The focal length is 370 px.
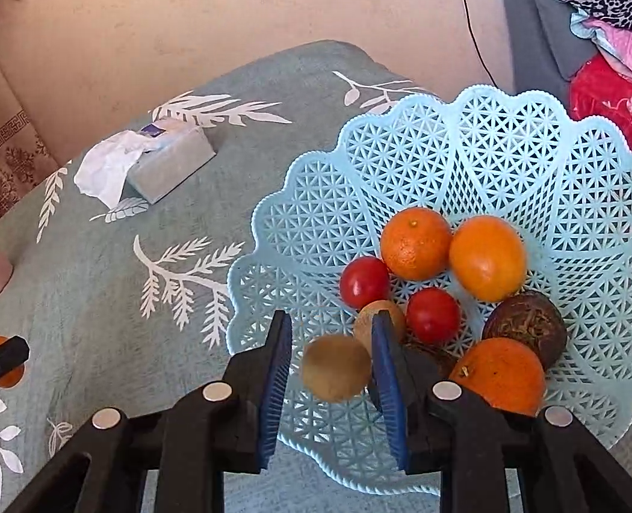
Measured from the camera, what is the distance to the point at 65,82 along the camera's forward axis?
856 mm

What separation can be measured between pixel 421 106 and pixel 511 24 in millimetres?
1357

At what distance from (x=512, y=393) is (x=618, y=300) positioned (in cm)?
7.4

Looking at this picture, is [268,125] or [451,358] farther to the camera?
[268,125]

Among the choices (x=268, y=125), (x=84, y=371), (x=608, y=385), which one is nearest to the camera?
(x=608, y=385)

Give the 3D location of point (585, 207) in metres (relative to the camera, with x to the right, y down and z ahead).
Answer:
(0.142, -0.023, 0.157)

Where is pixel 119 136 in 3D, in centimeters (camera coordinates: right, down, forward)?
(-23.5, -13.8, 38.0)

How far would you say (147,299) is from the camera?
0.904 feet

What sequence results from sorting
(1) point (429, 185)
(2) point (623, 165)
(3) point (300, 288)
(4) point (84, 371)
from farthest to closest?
(4) point (84, 371)
(1) point (429, 185)
(3) point (300, 288)
(2) point (623, 165)

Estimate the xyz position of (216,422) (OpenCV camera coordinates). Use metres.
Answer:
(-0.022, 0.037, 0.074)

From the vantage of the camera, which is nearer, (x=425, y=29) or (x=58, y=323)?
(x=58, y=323)

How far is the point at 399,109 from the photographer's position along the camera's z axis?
0.216 meters

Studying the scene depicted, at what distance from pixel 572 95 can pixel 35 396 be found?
1525 mm

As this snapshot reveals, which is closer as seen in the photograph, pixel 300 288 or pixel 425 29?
pixel 300 288

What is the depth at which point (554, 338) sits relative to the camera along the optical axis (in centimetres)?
13.0

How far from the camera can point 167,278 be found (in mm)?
282

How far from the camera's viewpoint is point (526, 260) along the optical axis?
15.4 cm

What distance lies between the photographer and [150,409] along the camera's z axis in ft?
0.679

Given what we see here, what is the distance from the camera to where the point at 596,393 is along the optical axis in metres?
0.102

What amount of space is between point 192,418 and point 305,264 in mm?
147

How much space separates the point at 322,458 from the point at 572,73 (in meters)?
1.436

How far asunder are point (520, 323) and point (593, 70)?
1.295 metres

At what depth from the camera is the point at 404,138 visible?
0.729ft
